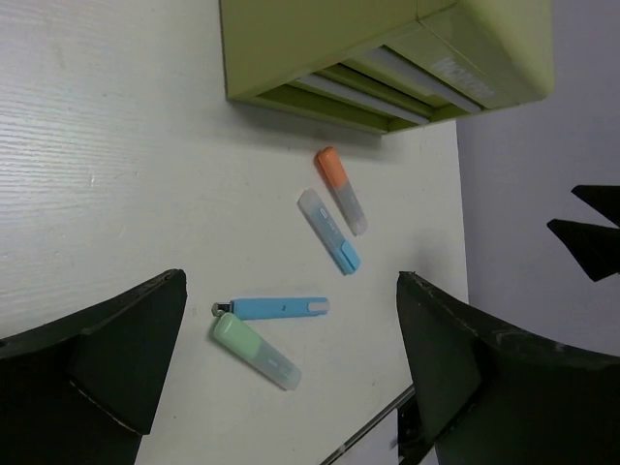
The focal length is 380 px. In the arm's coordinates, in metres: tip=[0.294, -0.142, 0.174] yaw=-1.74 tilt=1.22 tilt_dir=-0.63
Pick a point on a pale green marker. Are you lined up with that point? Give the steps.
Pale green marker: at (231, 331)
Spot straight below the gripper: (108, 278)
Gap right in the image ~ 0.094 m
Gap up in the image ~ -0.043 m
Image right, in the arm's axes = (cos(yaw), sin(yaw)) = (cos(-1.74), sin(-1.74)) = (-0.168, -0.986)
Image up, in the arm's axes = (-sin(yaw), cos(yaw)) = (0.986, -0.168)
Move = gap right * image right + gap up * image up = 0.094 * (-0.168, -0.986) + (-0.043) * (0.986, -0.168) = (-0.058, -0.085) m
Target = tip + move = (0.294, -0.142) + (-0.058, -0.085) = (0.236, -0.227) m
Length of the move = sqrt((-0.058)**2 + (-0.085)**2) = 0.103 m
Lined up (within 0.02 m)? 0.103 >= 0.02, so no
